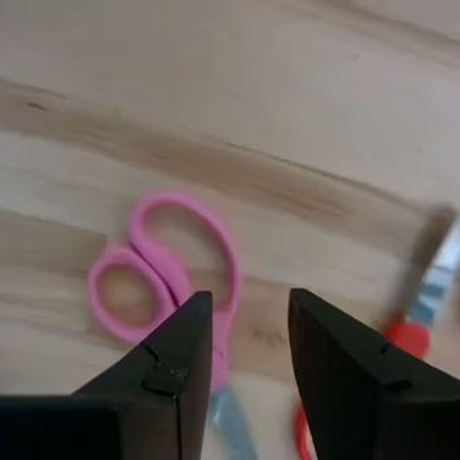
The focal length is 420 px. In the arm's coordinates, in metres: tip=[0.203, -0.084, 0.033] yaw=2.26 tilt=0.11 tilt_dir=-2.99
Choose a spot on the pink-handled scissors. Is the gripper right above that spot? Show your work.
Pink-handled scissors: at (142, 256)
Spot straight below the gripper: (233, 255)
Error right in the picture: about -0.033 m
Error up in the picture: about 0.001 m
Picture right, in the arm's axes = (cos(yaw), sin(yaw)) = (cos(2.26), sin(2.26)) = (-0.636, 0.772)
Picture up, in the arm's axes = (-sin(yaw), cos(yaw)) = (-0.772, -0.636)
Move = error right * picture right + error up * picture up = -0.033 * (-0.636, 0.772) + 0.001 * (-0.772, -0.636) = (0.020, -0.026) m
Goal = tip + move = (0.203, -0.084) + (0.020, -0.026) = (0.223, -0.110) m
Length of the move = sqrt(0.020^2 + (-0.026)^2) = 0.033 m
Lined up (within 0.02 m)? 0.033 >= 0.02, so no
